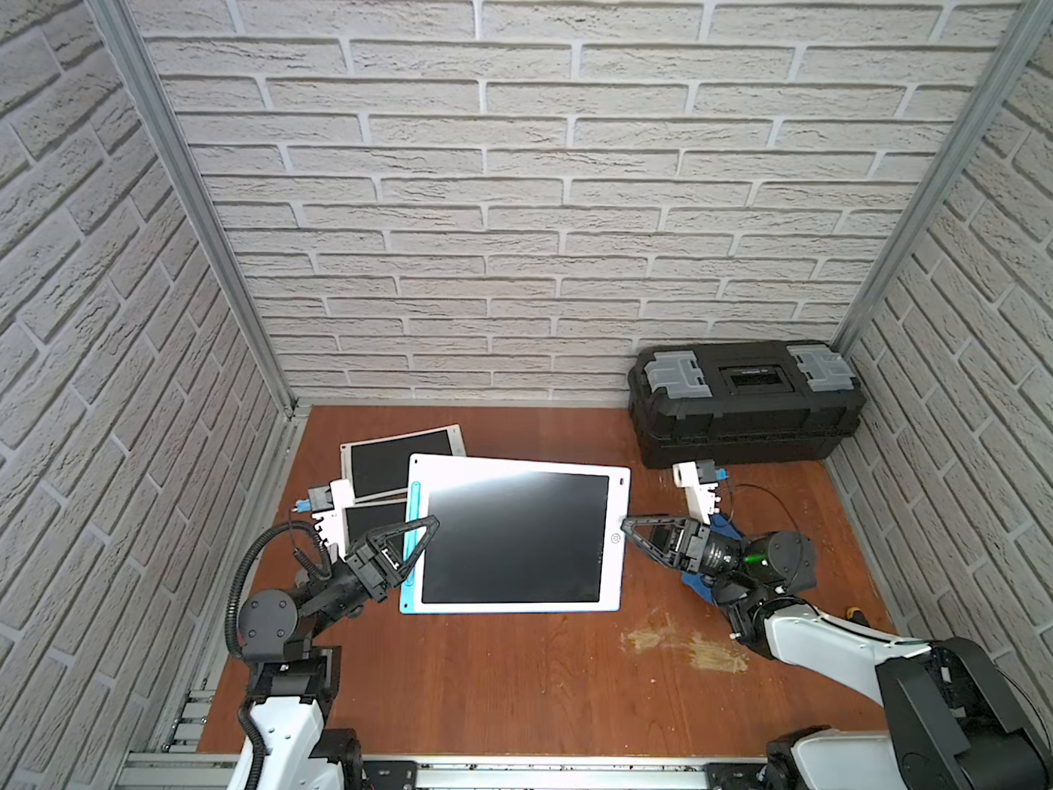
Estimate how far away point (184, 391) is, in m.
0.891
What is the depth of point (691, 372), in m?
1.052
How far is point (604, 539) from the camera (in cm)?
71.0
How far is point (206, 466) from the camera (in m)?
0.955
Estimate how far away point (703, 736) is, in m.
0.810
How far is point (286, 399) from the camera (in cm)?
123.5
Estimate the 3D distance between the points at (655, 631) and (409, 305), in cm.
76.0
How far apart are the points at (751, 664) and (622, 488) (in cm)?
40.6
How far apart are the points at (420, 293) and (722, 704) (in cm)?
88.8
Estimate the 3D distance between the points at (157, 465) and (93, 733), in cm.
36.6
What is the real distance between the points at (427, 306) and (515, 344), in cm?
19.6
